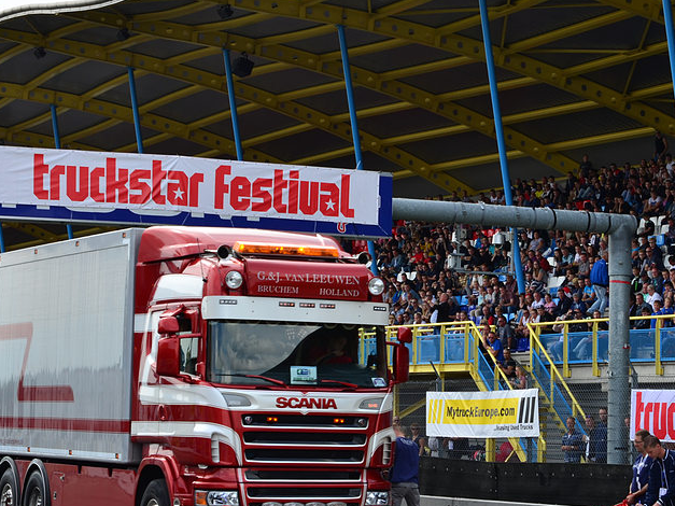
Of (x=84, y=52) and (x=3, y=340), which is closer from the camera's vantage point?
(x=3, y=340)

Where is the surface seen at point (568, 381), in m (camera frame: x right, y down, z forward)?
(3.99, 2.22, 23.26)

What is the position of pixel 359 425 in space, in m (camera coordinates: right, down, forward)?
(0.22, 1.77, 13.95)

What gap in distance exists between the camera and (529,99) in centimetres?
3957

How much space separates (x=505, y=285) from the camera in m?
33.6

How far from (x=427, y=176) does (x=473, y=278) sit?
1042 cm

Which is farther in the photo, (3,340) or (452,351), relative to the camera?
(452,351)

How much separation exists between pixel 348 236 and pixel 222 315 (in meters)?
9.50

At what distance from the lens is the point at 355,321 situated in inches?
562

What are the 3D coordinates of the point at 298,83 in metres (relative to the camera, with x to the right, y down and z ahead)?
(-1.15, -5.08, 41.05)

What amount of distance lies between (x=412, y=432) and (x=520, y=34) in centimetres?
1542

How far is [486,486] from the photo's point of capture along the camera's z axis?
20029 mm

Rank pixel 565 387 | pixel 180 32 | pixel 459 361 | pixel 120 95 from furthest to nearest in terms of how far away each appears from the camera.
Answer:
pixel 120 95 > pixel 180 32 > pixel 459 361 > pixel 565 387

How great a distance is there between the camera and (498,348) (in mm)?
26351

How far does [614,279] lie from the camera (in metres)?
19.2

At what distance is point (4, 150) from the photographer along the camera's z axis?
22.1m

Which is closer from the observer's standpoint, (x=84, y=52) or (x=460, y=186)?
(x=84, y=52)

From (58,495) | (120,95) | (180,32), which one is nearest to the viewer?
(58,495)

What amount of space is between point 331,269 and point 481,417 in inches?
277

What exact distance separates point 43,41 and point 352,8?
9513mm

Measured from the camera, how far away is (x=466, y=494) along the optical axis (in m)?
20.4

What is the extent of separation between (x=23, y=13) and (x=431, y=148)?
15288 mm

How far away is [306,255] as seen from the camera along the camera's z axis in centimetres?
1463
